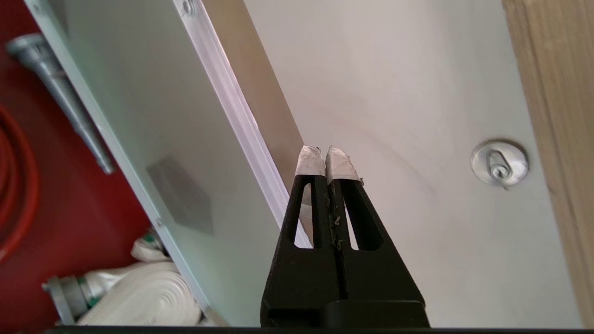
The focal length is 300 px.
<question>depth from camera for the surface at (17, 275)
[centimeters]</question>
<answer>60 centimeters</answer>
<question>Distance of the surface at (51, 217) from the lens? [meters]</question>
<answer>0.65 meters</answer>
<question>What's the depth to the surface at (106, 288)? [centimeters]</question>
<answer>62 centimeters</answer>
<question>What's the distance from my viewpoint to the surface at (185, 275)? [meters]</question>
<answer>0.68 meters</answer>
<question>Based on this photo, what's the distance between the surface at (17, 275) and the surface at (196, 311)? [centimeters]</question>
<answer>36 centimeters</answer>
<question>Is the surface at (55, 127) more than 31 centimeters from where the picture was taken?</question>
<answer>Yes</answer>
